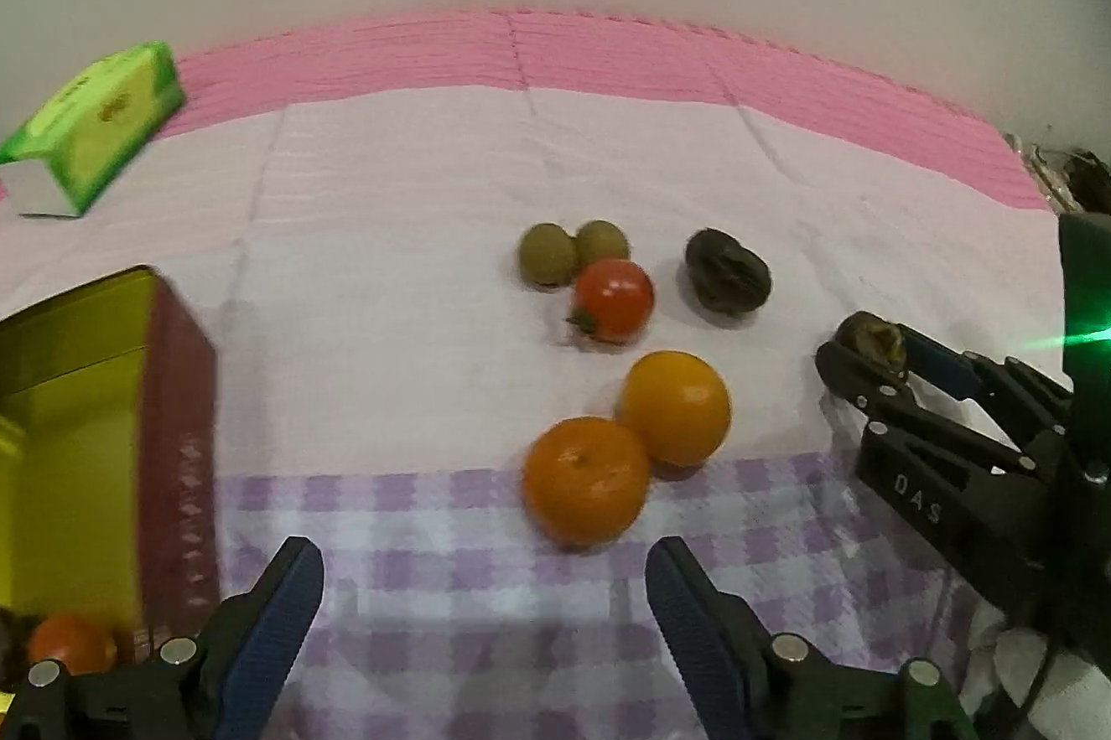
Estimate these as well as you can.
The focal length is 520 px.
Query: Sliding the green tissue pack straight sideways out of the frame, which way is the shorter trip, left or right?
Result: left
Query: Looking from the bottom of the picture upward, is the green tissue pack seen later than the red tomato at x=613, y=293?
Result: yes
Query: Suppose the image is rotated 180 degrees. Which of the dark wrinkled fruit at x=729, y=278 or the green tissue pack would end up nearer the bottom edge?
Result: the green tissue pack
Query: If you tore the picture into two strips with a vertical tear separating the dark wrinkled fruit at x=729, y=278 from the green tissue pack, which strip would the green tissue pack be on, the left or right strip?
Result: left
